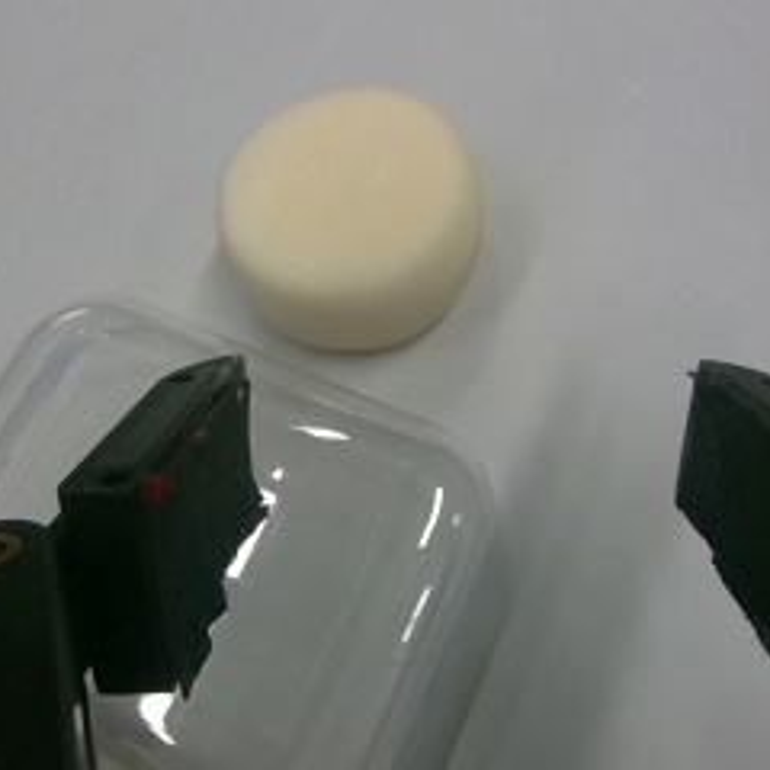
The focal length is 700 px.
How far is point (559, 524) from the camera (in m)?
0.167
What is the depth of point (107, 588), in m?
0.070
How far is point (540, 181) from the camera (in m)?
0.202
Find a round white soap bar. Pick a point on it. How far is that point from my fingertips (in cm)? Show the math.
Where the fingertips would meet: pixel (463, 431), depth ≈ 11.4 cm
Round white soap bar: pixel (351, 213), depth ≈ 16.2 cm
Ahead = object depth − fingertip depth = 16.2 − 11.4 = 4.8 cm
Right of the fingertips ≈ -2.2 cm
Down from the fingertips ≈ -4.8 cm
Distance = √(ahead² + right² + down²) = √(4.8² + (-2.2)² + (-4.8)²) = 7.1 cm
